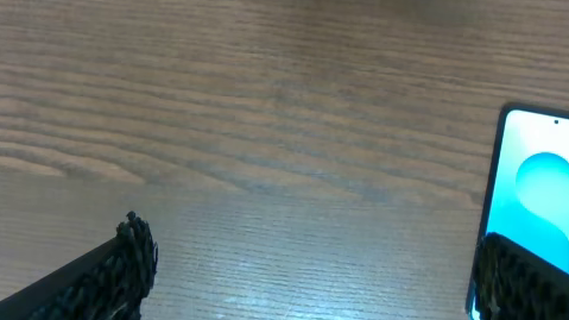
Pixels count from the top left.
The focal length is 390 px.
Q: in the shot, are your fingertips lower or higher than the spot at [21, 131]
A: The fingertips are lower in the shot.
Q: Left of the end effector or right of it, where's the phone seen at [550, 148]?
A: From what I can see, right.
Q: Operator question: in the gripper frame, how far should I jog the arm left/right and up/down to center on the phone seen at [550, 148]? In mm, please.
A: Go 170mm to the right and 66mm down.
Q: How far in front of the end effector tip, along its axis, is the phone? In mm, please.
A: 168mm.
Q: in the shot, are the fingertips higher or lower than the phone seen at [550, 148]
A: In the shot, the fingertips appear lower than the phone seen at [550, 148].
